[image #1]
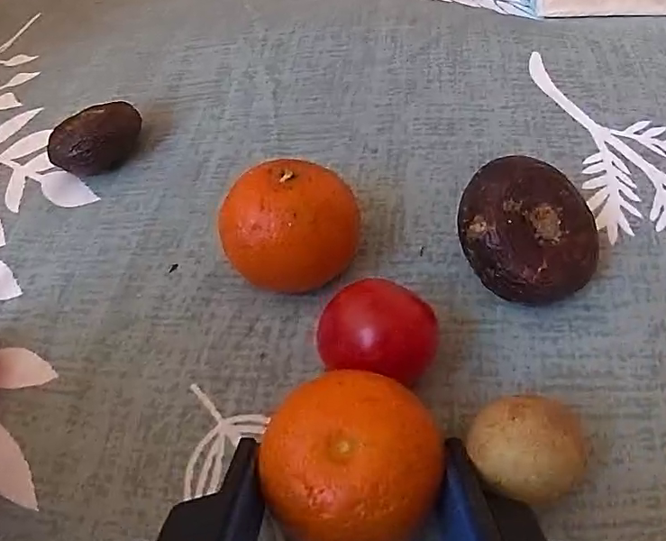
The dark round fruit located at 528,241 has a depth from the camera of 13.6 cm.
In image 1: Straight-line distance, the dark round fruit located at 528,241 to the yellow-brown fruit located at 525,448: 5.7 cm.
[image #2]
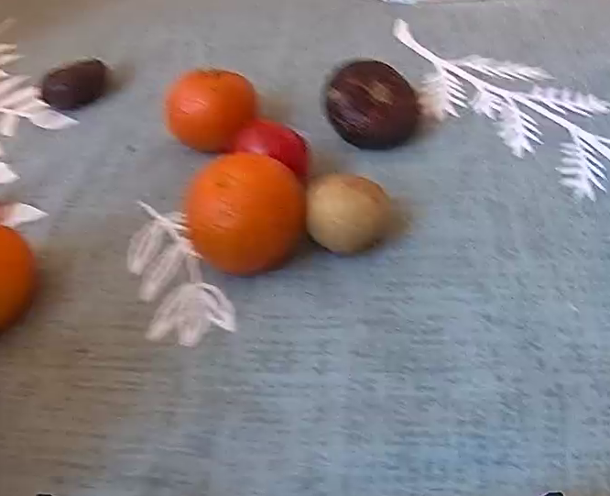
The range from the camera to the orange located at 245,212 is 16.8 cm.
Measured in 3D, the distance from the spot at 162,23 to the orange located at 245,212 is 25.9 cm.
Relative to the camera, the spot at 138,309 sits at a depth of 17.9 cm.
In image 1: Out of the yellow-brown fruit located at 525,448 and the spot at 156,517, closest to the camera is the yellow-brown fruit located at 525,448.
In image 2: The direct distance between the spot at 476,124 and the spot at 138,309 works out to 16.0 cm.
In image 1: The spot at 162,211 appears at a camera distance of 19.3 cm.
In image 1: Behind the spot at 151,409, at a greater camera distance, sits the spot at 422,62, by 8.5 cm.
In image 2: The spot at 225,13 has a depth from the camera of 35.9 cm.
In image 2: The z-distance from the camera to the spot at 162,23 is 36.5 cm.
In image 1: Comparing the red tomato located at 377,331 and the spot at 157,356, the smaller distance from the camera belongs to the red tomato located at 377,331.
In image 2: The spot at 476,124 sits 23.6 cm from the camera.
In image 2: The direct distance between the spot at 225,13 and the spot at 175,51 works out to 5.8 cm.
